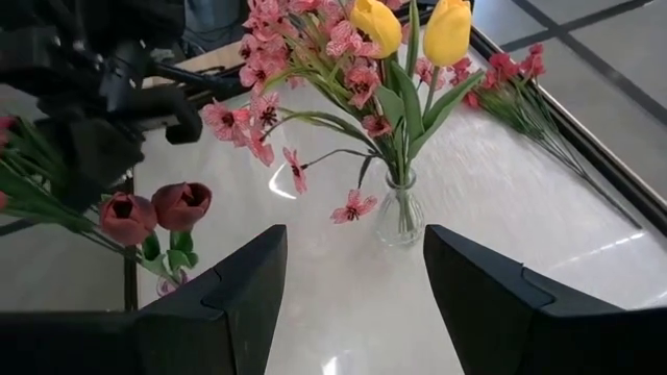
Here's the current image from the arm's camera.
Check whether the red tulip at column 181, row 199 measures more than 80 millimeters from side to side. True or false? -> False
